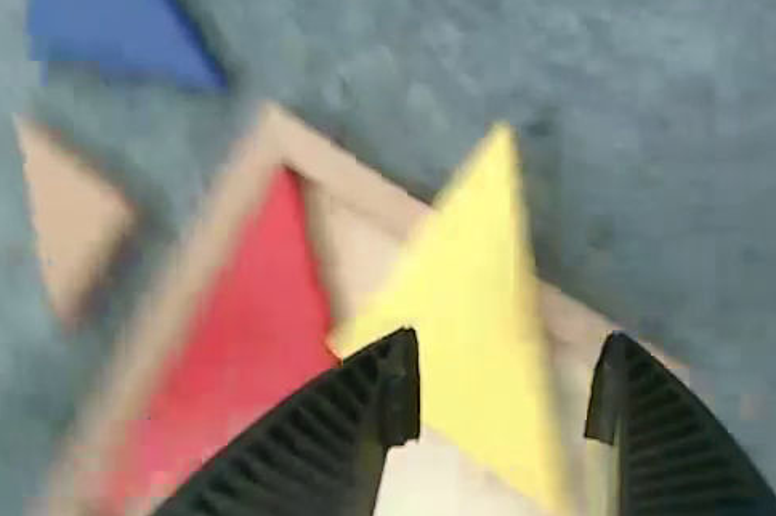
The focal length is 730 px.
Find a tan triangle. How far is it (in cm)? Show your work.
Pixel: (82, 217)
Opposite edges: (32, 224), (130, 206)
Size in the image = sqrt((130 - 32)^2 + (224 - 206)^2) = 100 px
Real size: about 3.0 cm
Distance = focal length * real size / size in the image = 730 * 3.0 / 100 = 21.9 cm
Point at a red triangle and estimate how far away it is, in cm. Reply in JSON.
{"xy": [254, 348], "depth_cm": 20.1}
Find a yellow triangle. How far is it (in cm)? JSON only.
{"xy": [464, 284], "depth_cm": 19.2}
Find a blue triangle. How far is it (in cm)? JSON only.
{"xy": [100, 8], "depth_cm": 20.5}
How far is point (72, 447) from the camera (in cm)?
21.0
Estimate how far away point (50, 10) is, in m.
0.207
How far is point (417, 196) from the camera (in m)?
0.204
